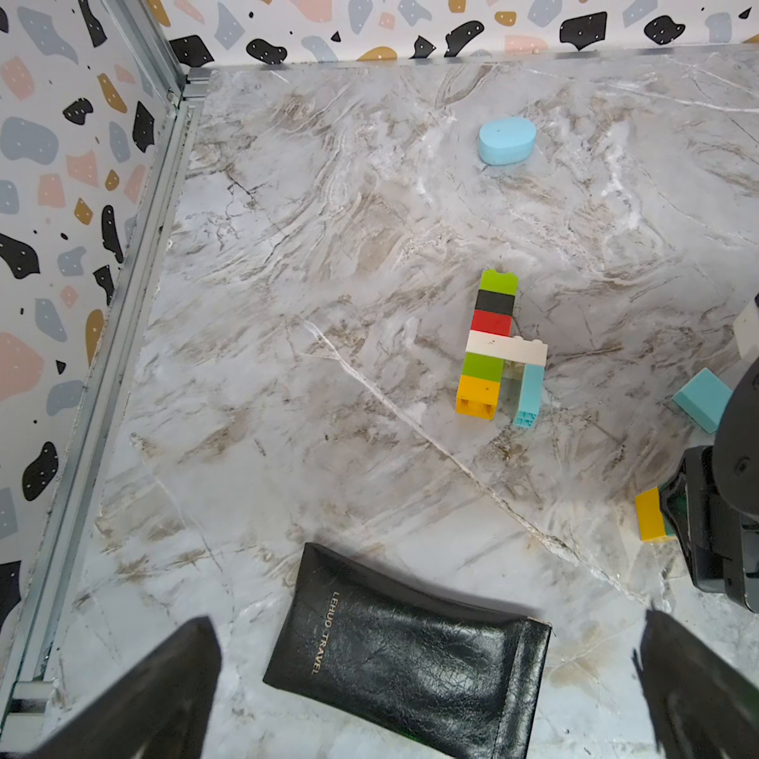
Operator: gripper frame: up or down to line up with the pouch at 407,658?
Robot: down
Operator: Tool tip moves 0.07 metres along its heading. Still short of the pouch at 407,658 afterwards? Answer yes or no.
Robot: yes
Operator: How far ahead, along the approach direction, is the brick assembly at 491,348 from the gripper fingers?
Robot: 26.2 centimetres
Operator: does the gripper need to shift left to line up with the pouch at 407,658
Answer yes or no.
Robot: yes
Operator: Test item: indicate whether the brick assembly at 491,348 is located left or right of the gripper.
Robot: right
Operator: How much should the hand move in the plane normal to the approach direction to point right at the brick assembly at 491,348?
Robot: 5.1 centimetres right, 3.6 centimetres down
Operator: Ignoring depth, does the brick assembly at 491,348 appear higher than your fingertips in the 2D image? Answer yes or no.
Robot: yes
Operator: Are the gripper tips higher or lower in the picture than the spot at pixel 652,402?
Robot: lower
